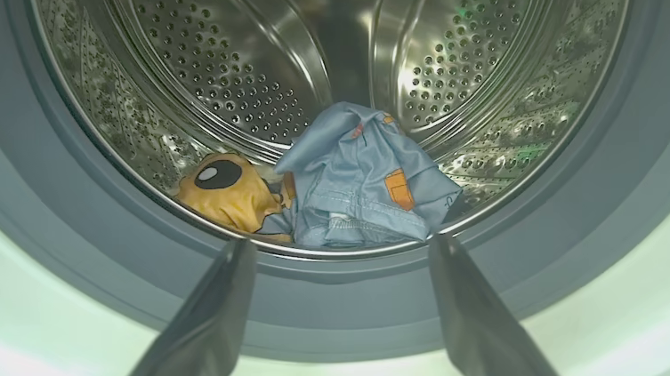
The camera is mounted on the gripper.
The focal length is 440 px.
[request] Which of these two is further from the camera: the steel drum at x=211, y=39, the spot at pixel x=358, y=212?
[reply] That would be the steel drum at x=211, y=39.
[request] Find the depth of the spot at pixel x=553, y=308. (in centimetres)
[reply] Looks like 23.8 centimetres.
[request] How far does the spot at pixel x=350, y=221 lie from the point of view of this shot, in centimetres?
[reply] Around 33.7 centimetres.
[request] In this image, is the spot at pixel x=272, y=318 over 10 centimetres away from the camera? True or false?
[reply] true
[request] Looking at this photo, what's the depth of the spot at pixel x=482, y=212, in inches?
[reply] Somewhere near 12.2 inches.
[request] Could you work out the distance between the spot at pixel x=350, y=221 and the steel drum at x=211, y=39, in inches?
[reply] Straight line: 12.6 inches.
